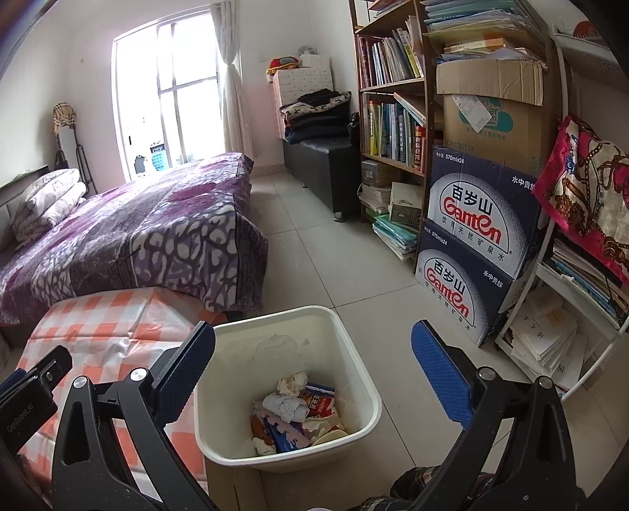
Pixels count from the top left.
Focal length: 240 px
[request] So how far away from us is the spot at pixel (401, 311) in this picture?
[reply] Approximately 0.70 m.
[request] Check: the spot at pixel (164, 260) nearer than 0.3 m to camera? Answer yes or no.
[reply] no
[request] How far into the scene is the spot at pixel (284, 96), counting from the camera?
[reply] It's roughly 1.61 m from the lens.
[request] If you measured straight from the spot at pixel (401, 311) to the spot at pixel (462, 223) with a ruler, what would you get?
[reply] It's about 0.32 m.
[request] For the log: distance between the spot at pixel (305, 172) and the spot at pixel (168, 159)?
[reply] About 1.64 m apart.
[request] Estimate the distance that separates the spot at pixel (164, 260) and the spot at pixel (284, 96).
[reply] I'd say 1.71 m.
